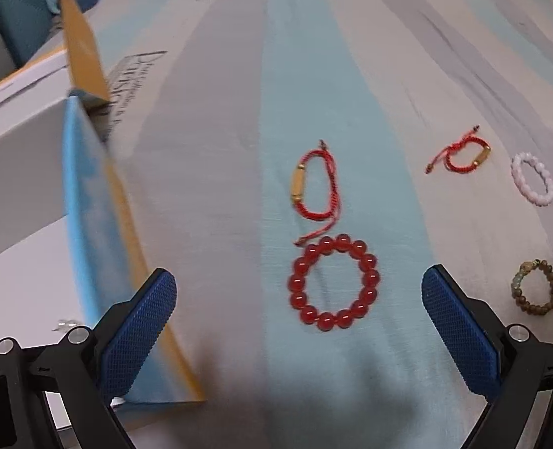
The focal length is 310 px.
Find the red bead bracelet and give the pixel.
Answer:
(334,282)

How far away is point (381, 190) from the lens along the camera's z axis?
271mm

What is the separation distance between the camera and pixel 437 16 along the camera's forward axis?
523 millimetres

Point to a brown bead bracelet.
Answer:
(533, 288)

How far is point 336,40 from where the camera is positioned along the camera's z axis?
45.0 cm

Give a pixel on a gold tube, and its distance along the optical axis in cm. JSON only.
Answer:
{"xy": [298, 183], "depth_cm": 27.2}

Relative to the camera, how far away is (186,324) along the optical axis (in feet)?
0.73

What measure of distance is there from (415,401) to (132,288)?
0.686 ft

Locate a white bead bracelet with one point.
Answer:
(533, 178)

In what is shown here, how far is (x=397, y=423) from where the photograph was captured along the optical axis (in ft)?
0.57

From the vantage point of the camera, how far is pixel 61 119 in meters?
0.20

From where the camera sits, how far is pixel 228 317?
0.22m

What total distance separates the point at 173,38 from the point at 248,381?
58.8 cm

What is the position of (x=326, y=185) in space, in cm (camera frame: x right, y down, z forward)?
(4.6, -3.6, 27.7)

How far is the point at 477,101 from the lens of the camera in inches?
13.41

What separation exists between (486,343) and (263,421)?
17.4cm

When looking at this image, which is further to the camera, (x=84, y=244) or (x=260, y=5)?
(x=260, y=5)

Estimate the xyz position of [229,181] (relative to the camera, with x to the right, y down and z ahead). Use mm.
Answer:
(-45, -41, 287)

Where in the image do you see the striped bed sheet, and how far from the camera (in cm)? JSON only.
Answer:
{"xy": [250, 85], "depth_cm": 37.6}

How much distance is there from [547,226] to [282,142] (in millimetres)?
308

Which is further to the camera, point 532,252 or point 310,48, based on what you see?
point 310,48

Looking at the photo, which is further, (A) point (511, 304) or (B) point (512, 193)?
(B) point (512, 193)
